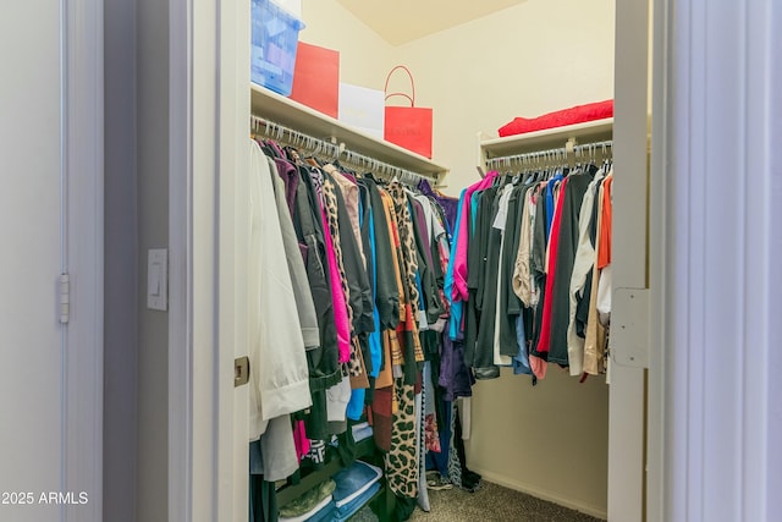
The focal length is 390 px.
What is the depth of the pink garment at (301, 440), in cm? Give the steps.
Edges: (297, 419), (304, 457)
Real size ≈ 12.6 cm
Size in the image = sqrt((304 - 297)^2 + (457 - 419)^2) = 39 px
Depth = focal length * real size / size in the image = 390 * 12.6 / 39 = 126.0 cm
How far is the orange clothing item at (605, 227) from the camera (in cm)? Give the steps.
Edges: (606, 176), (603, 268)
Real size ≈ 33.1 cm
Size in the image = sqrt((606 - 603)^2 + (268 - 176)^2) = 92 px
Depth = focal length * real size / size in the image = 390 * 33.1 / 92 = 140.3 cm
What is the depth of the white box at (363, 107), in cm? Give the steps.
Edges: (340, 83), (382, 139)
Real size ≈ 31.3 cm
Size in the image = sqrt((382 - 340)^2 + (139 - 83)^2) = 70 px
Depth = focal length * real size / size in the image = 390 * 31.3 / 70 = 174.4 cm
